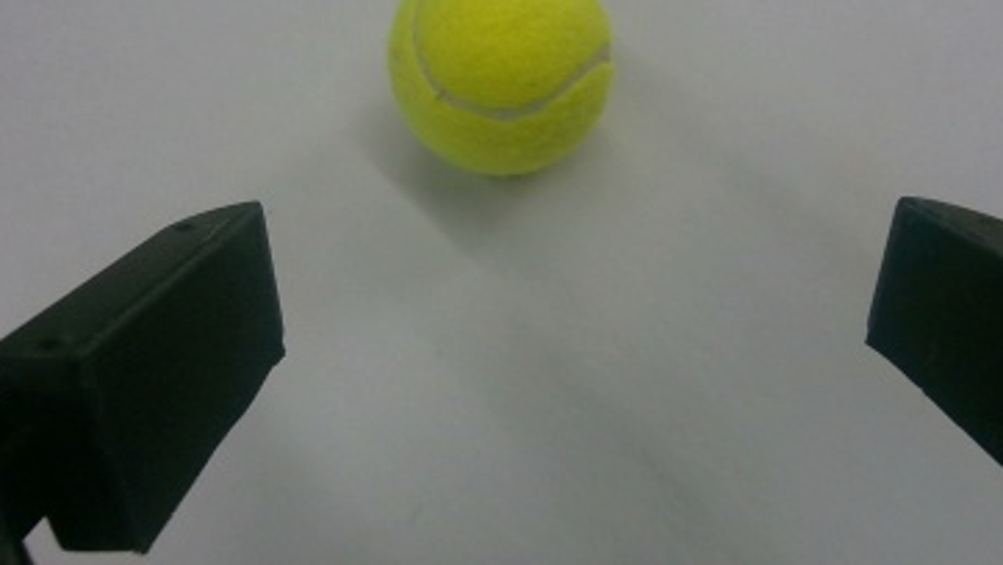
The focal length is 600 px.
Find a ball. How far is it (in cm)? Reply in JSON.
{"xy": [502, 56], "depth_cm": 14.9}
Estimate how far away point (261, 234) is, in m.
0.09
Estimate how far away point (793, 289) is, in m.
0.19
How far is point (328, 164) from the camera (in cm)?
20.0
